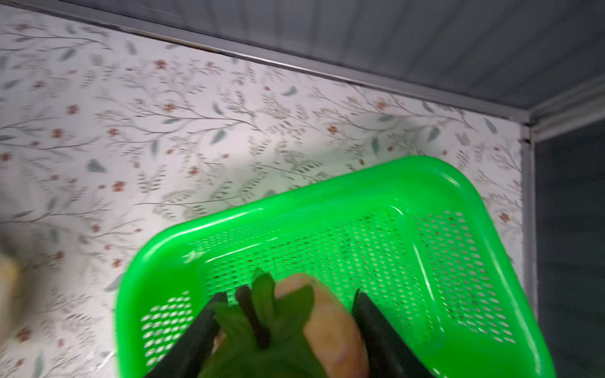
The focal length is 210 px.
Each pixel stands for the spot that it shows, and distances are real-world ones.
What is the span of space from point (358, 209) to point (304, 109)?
0.171 metres

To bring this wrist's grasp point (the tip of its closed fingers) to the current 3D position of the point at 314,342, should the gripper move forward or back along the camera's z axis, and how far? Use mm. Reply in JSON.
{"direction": "back", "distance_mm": 31}

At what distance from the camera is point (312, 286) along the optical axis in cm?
7.9

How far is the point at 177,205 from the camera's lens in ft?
1.008

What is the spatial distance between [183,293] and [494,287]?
0.343 meters

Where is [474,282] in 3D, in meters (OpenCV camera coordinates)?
(0.203, 0.102, 0.235)

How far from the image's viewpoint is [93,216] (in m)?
0.300

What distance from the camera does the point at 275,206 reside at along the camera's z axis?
0.215m

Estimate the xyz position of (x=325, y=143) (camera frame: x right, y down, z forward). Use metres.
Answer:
(0.054, -0.060, 0.334)

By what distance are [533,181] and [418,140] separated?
241 mm

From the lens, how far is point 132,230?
0.298 metres

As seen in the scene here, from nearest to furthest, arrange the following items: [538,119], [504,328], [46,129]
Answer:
[504,328], [46,129], [538,119]

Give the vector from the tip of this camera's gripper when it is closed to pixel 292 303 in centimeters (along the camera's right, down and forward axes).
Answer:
(0.1, -1.2, -2.2)

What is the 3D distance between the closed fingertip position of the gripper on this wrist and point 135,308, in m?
0.186

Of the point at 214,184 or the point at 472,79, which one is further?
the point at 472,79

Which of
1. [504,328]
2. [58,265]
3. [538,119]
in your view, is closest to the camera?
[504,328]

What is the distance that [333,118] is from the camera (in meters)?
0.343

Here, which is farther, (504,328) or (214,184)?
(214,184)

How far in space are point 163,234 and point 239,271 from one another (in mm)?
119

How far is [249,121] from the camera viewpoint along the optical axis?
336 mm

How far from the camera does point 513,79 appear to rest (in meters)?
0.328

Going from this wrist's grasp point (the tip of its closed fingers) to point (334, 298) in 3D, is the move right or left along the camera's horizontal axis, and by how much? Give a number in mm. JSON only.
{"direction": "right", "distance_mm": 17}

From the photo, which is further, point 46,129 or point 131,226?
point 46,129

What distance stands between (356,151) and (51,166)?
45.6 cm

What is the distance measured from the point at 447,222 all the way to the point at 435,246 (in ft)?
0.133

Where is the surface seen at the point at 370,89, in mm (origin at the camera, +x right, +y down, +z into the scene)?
(133, -148, 356)

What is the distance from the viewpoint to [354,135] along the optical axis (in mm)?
338
